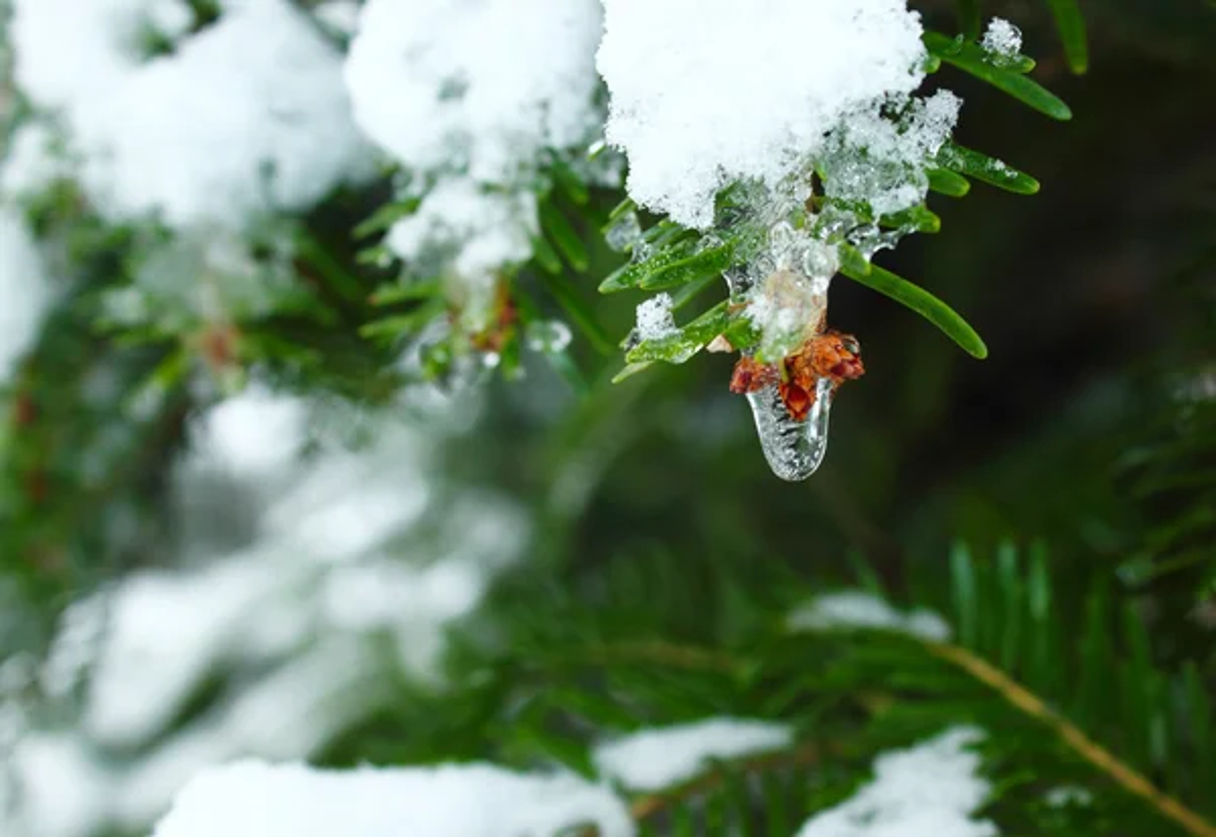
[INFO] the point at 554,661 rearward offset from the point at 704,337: 103mm
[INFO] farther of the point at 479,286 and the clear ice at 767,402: the point at 479,286
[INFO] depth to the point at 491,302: 228mm
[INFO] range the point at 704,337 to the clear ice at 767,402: 14mm
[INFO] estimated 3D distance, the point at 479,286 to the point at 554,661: 86mm
